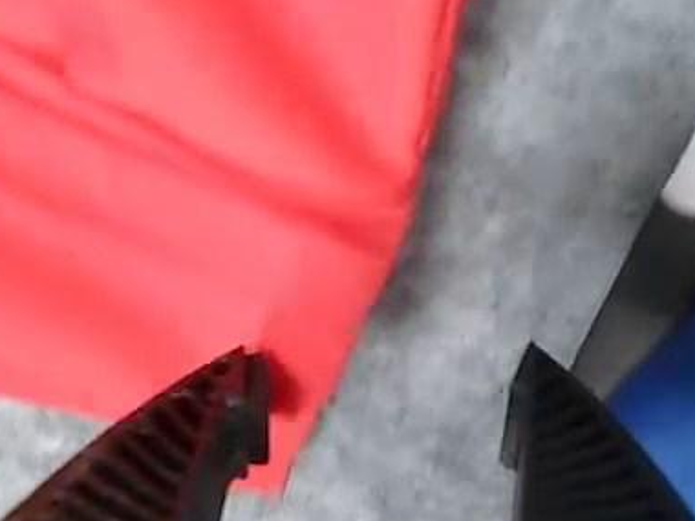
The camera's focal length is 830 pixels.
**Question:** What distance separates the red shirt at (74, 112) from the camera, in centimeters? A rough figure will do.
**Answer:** Looks like 13 centimeters.

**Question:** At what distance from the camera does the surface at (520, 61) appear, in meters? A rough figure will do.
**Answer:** 0.13 meters.

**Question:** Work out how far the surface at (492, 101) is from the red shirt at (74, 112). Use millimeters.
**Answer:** Around 68 millimeters.

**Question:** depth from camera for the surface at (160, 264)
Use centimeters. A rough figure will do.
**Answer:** The surface at (160, 264) sits about 15 centimeters away.

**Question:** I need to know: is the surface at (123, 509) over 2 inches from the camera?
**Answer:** Yep

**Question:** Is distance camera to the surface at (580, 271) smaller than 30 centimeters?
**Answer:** Yep

